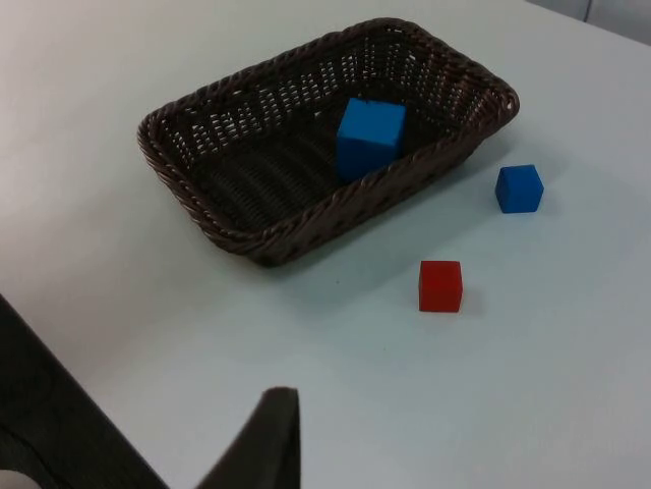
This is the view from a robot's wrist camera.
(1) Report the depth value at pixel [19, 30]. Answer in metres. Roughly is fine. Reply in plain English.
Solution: Pixel [19, 30] lies at roughly 0.77m from the camera.
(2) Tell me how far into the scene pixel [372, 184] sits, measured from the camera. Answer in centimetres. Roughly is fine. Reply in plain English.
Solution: Pixel [372, 184] sits 47cm from the camera.
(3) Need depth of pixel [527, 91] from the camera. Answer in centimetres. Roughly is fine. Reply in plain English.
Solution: From the lens, pixel [527, 91] is about 65cm away.
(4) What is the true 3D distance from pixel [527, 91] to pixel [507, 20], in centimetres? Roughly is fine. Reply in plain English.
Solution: The direct distance between pixel [527, 91] and pixel [507, 20] works out to 14cm.
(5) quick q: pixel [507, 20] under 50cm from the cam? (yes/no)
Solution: no
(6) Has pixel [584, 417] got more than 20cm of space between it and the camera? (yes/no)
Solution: yes
